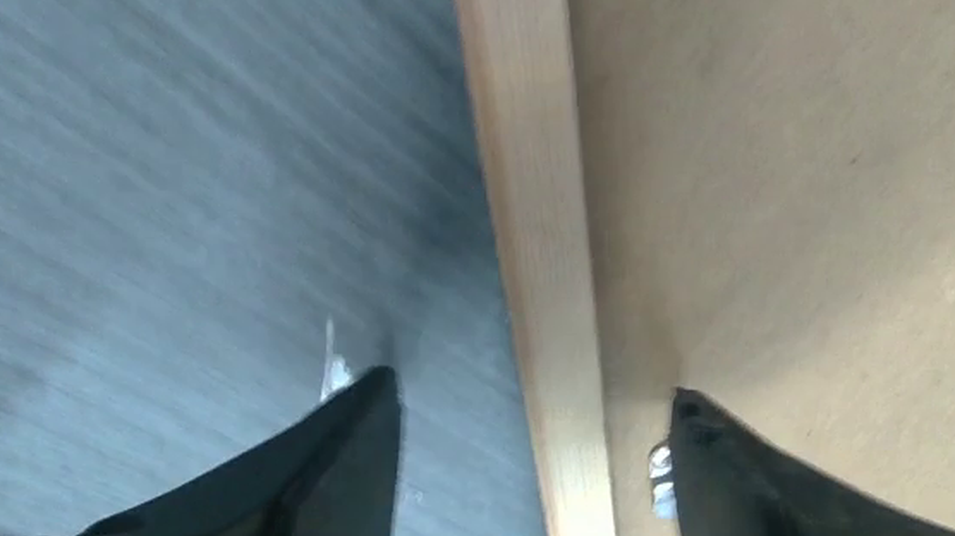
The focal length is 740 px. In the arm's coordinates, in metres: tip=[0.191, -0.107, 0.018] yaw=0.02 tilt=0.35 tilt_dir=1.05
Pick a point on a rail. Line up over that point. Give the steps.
Rail: pixel (533, 399)
Where the gripper would land: (532, 386)
Gap right in the image: about 0.000 m
Gap up in the image: about -0.005 m
Image right, in the arm's axes = (cos(yaw), sin(yaw)) = (cos(0.02), sin(0.02)) = (1.000, 0.020)
Image up, in the arm's axes = (-sin(yaw), cos(yaw)) = (-0.020, 1.000)
Move = gap right * image right + gap up * image up = 0.000 * (1.000, 0.020) + (-0.005) * (-0.020, 1.000) = (0.000, -0.005) m
Target = tip + move = (0.191, -0.107) + (0.000, -0.005) = (0.191, -0.112) m
Length of the move = sqrt(0.000^2 + (-0.005)^2) = 0.005 m
Lined up to begin with (within 0.02 m)? 0.005 < 0.02, so yes
